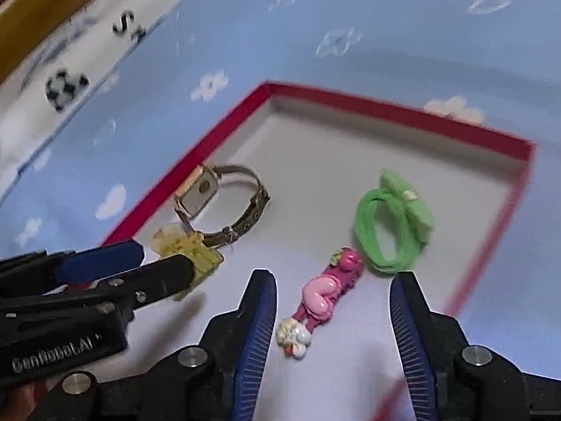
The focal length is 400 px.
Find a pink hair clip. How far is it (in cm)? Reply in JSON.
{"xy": [321, 290], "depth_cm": 18.2}
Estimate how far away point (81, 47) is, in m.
0.539
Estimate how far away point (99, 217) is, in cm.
30.6
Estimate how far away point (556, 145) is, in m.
0.198
